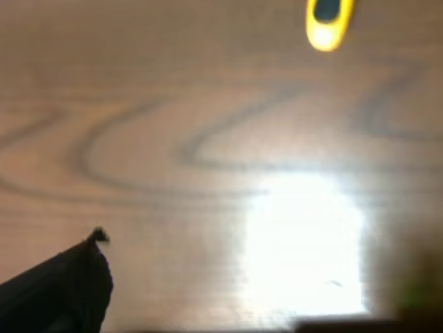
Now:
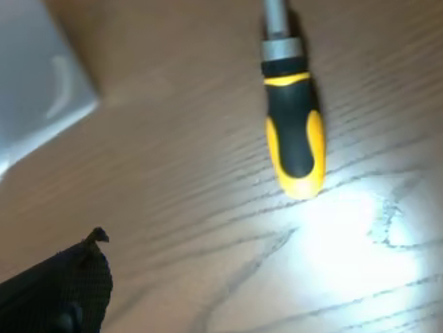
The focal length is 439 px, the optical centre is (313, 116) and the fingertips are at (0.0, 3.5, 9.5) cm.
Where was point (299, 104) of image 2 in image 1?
out of view
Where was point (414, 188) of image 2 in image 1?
[403, 81]
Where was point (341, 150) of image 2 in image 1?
[359, 29]
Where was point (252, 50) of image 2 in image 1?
out of view
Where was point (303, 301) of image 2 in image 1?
[283, 153]
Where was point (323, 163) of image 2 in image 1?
[347, 22]
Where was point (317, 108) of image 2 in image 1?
out of view
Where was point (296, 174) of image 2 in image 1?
[323, 20]
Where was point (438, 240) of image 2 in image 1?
[407, 136]
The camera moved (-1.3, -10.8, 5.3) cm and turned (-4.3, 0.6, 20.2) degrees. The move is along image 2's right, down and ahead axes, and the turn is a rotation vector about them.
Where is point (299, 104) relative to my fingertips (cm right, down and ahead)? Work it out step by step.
In image 1: out of view, so can't triangulate
Depth ≈ 21.8 cm
Right of the camera = (x − centre x) × depth / focal length = (299 − 313) × 21.8 / 439 = -0.7 cm
Down from the camera = (y − centre y) × depth / focal length = (104 − 116) × 21.8 / 439 = -0.6 cm
From the fingertips = (right, down, depth) − fingertips = (-0.7, -0.6, 21.8) − (0.0, 3.5, 9.5) = (-0.7, -4.1, 12.3) cm
Between the fingers? no
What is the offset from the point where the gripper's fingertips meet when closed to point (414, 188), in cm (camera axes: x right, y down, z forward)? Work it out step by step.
In image 1: (403, 81)
Lens distortion: small
Corrected for the turn = (403, 81) rotated by (4.3, -0.6, -20.2) degrees = (376, 20)
Disparity in y = 20 − 188 = -168 px
Pixels from centre = 20 − 116 = -96 px
Depth = (focal length × move down − pixels from centre × move ahead) / disparity = (439 × (-10.8) − (-96) × 5.3) / (-168) = (-4741.2 − (-508.8)) / (-168) = -4232.4 / (-168) = 25.2 cm
Right of the camera = (x − centre x) × depth / focal length = (414 − 313) × 25.2 / 439 = 5.8 cm
Down from the camera = (y − centre y) × depth / focal length = (188 − 116) × 25.2 / 439 = 4.1 cm
From the fingertips = (right, down, depth) − fingertips = (5.8, 4.1, 25.2) − (0.0, 3.5, 9.5) = (5.8, 0.6, 15.7) cm
Between the fingers? no
